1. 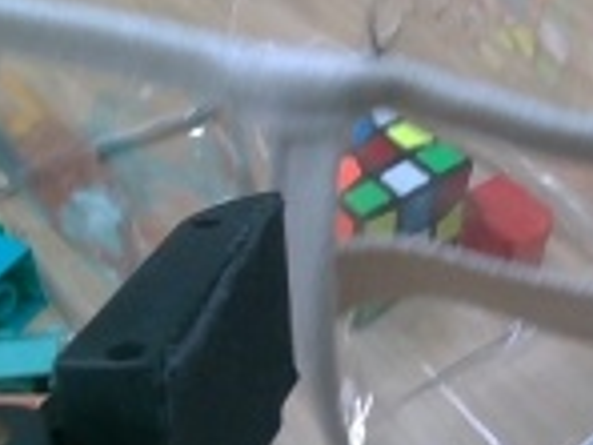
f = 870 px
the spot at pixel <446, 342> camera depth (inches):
13.1
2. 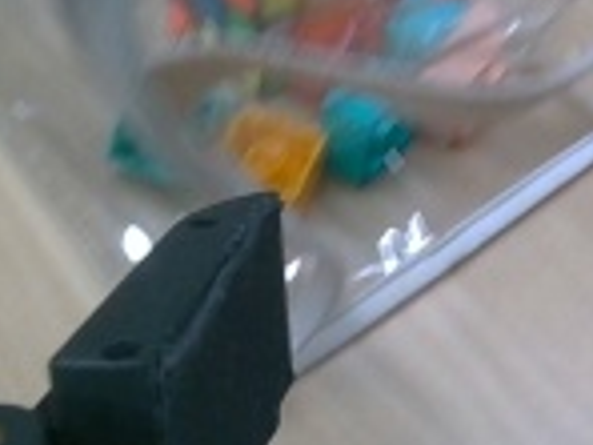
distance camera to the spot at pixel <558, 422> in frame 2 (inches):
10.4
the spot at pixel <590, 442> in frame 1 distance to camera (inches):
11.6
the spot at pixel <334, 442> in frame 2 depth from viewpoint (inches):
10.3
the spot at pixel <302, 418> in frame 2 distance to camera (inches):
10.5
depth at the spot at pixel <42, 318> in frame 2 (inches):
11.3
